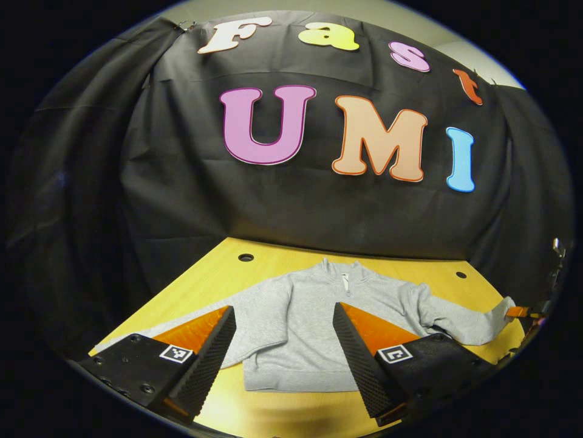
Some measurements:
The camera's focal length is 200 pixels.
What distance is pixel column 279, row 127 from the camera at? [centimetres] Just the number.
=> 54.6
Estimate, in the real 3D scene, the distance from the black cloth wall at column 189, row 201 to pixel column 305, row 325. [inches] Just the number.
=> 23.8
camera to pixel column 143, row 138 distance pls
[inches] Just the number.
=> 20.3
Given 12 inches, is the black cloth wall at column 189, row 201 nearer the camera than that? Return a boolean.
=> False
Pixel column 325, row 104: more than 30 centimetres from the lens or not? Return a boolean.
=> True
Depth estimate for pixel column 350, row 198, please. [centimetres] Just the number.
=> 59.8
